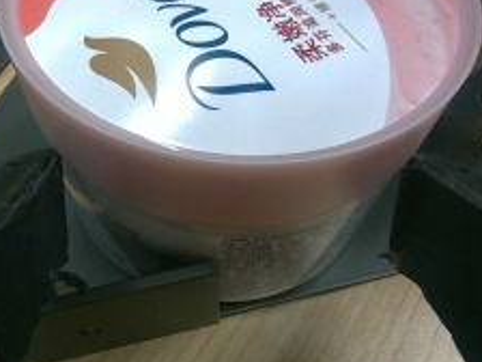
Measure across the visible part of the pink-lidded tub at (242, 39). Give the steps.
Physical span ≈ 6.5 cm
Opposite edges: (31, 103), (444, 103)
Span in the image = 444 - 31 = 413 px
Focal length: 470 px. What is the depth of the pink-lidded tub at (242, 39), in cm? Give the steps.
Depth = focal length × physical span / span in the image = 470 × 6.5 / 413 = 7.4 cm
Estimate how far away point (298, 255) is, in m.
0.10
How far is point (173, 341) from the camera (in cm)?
12.9
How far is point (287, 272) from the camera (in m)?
0.10
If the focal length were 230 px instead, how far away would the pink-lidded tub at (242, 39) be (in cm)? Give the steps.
Depth = focal length × physical span / span in the image = 230 × 6.5 / 413 = 3.6 cm
